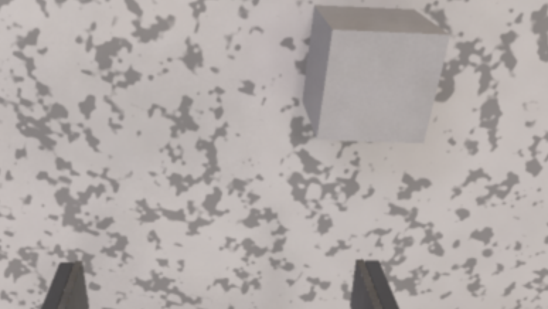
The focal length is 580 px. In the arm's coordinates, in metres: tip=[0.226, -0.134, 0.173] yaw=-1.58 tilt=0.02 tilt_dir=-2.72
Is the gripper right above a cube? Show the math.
Cube: at (373, 74)
Going straight down, the gripper lands at: (216, 129)
Gap right in the image ≈ 0.046 m
Gap up in the image ≈ 0.030 m
Image right, in the arm's axes = (cos(yaw), sin(yaw)) = (cos(-1.58), sin(-1.58)) = (-0.009, -1.000)
Image up, in the arm's axes = (-sin(yaw), cos(yaw)) = (1.000, -0.009)
Move = gap right × image right + gap up × image up = 0.046 × (-0.009, -1.000) + 0.030 × (1.000, -0.009) = (0.030, -0.046) m
Goal = tip + move = (0.226, -0.134) + (0.030, -0.046) = (0.256, -0.180) m
Distance to move = √(0.030² + (-0.046)²) = 0.055 m
Lined up (within 0.02 m)? 0.055 ≥ 0.02, so no
